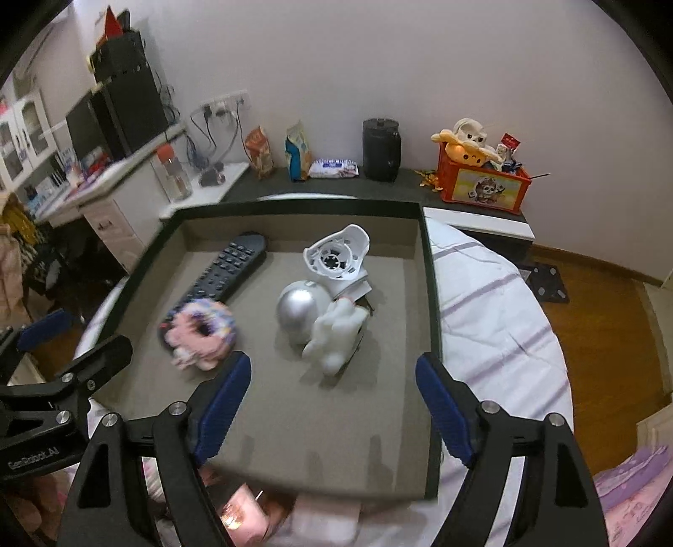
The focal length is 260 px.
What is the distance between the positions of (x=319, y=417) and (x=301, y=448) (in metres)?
0.027

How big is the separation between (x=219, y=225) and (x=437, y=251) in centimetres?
24.8

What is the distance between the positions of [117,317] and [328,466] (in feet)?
0.752

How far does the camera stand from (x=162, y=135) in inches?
32.60

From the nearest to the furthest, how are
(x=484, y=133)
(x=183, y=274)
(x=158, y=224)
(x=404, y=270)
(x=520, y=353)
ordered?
1. (x=520, y=353)
2. (x=404, y=270)
3. (x=183, y=274)
4. (x=484, y=133)
5. (x=158, y=224)

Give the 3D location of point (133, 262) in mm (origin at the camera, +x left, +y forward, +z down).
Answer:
(931, 927, -67)

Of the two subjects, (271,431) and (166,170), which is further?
(166,170)

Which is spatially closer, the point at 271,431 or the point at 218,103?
the point at 271,431

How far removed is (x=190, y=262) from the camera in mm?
282

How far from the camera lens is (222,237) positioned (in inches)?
11.55

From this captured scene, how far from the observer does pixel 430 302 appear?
16.9 cm

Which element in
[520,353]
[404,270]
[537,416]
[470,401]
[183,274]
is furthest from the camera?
[183,274]

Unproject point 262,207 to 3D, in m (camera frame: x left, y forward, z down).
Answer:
(0.077, 0.259, -0.069)

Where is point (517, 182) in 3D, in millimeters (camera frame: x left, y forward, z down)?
(-626, 703, -324)

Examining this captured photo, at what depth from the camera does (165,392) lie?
178mm

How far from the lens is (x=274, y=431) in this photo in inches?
6.26

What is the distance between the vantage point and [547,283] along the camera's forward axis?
1.034 metres

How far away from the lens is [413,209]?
0.235 metres

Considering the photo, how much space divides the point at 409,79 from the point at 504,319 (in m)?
0.926

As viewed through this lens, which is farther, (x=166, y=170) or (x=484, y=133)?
(x=166, y=170)

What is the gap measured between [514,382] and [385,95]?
0.987m

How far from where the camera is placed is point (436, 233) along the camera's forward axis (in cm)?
28.4

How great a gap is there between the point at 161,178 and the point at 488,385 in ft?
3.987
